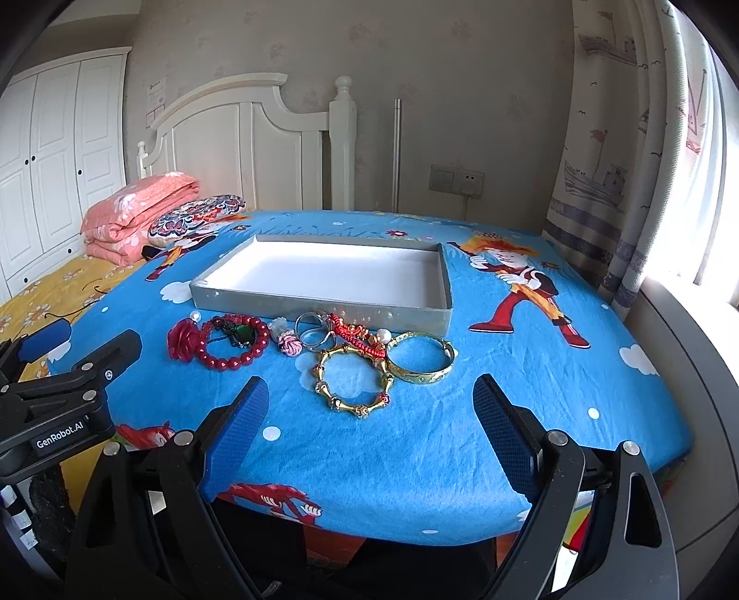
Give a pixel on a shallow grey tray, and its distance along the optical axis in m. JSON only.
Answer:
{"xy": [322, 307], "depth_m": 0.268}

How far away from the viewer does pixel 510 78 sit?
594 millimetres

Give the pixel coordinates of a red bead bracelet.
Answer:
(231,363)

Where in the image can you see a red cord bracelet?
(355,334)

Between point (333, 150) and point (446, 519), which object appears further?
point (333, 150)

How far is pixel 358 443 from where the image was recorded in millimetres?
174

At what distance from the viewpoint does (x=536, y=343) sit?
0.26 m

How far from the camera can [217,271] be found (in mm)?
337

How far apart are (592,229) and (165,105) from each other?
207.6 centimetres

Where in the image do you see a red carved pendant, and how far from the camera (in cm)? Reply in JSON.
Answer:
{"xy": [182, 340], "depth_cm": 21.2}

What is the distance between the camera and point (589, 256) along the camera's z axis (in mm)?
482

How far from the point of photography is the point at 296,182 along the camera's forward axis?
0.98m

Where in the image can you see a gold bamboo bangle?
[353,381]

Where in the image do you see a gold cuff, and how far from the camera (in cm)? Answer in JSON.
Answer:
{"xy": [420, 358], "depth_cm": 24.4}

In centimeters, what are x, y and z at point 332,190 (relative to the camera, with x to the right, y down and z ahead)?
(-13.7, -40.0, 93.3)

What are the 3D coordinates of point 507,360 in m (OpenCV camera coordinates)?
(0.126, 0.052, 0.240)

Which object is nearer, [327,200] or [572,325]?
[572,325]

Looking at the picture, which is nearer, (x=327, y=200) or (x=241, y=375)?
(x=241, y=375)

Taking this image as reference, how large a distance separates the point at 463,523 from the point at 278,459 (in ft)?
0.42

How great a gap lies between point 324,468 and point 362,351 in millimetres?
108

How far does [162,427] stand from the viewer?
0.537ft

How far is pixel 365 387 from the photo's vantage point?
21.7cm

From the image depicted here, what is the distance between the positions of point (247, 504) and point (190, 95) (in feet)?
5.06
